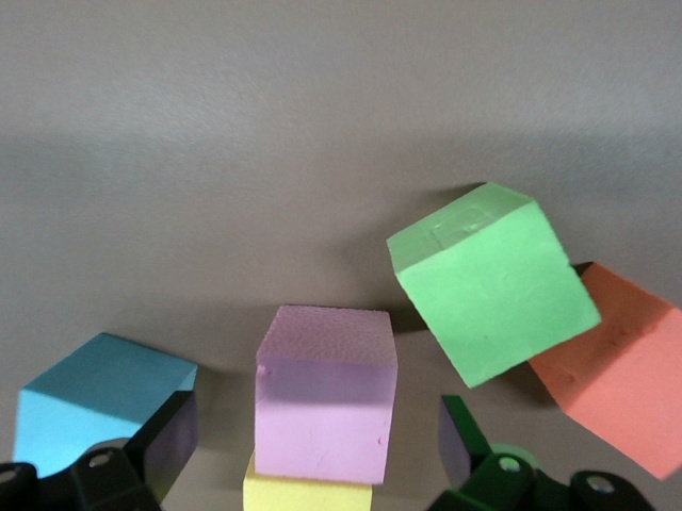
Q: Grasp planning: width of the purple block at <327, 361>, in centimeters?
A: 5.8 cm
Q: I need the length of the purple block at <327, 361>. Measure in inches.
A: 3.2 in
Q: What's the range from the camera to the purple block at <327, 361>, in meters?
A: 0.172 m
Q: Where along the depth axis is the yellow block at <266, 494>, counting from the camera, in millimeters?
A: 190 mm
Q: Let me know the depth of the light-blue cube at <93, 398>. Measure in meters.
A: 0.193 m
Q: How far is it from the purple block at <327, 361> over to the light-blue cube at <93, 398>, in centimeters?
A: 11.6 cm
